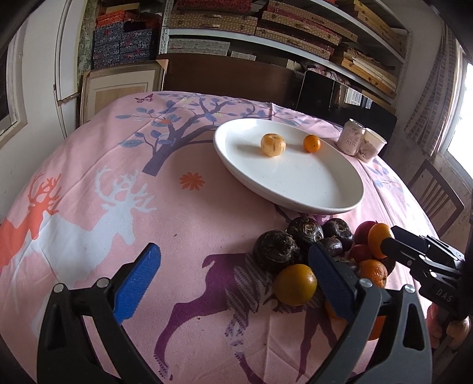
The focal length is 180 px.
* **measured distance the pale yellow fruit at (273,144) to the small orange at (311,143):** 10.0 centimeters.
* **width (the pale yellow fruit at (273,144)):** 4.2 centimeters.
* **the white plate at (296,204) range from camera:** 17.7 centimeters.
* **the pink printed cloth at (89,177) compared to the top orange at (378,238), nearer:** The top orange.
* **deeper object, the small orange at (311,143) vs the pale yellow fruit at (273,144):** The small orange.
